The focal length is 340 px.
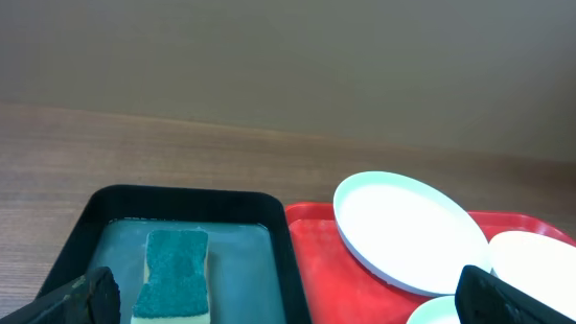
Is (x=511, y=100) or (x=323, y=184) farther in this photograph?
(x=511, y=100)

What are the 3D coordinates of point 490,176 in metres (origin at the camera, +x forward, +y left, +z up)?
(0.632, -0.380, -0.027)

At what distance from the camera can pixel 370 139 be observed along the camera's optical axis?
0.672m

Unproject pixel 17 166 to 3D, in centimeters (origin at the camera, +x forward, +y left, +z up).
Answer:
(40.2, 32.4, -0.6)

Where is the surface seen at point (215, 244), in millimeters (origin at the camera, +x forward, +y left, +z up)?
(346, 74, -84)

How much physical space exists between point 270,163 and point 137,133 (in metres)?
0.214

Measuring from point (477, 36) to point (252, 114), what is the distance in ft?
1.379

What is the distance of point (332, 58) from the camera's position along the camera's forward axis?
1.905 ft

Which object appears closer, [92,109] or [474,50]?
[92,109]

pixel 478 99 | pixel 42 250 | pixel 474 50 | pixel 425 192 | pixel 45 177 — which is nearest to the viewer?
pixel 42 250

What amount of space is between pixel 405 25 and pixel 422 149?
0.247 metres

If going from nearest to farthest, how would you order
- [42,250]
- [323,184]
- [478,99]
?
[42,250], [323,184], [478,99]

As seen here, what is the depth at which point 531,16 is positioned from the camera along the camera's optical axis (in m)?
0.589

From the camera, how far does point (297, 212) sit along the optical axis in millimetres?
404

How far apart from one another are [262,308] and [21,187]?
0.301 metres

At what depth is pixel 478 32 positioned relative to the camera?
0.592 meters

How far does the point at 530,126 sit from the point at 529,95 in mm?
76

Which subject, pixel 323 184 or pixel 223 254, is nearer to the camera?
pixel 223 254

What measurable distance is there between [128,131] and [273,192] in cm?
25.8

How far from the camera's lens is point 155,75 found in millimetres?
556

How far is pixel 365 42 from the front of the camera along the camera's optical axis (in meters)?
0.574

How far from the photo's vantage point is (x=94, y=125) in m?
0.525

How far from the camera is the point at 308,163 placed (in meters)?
0.543
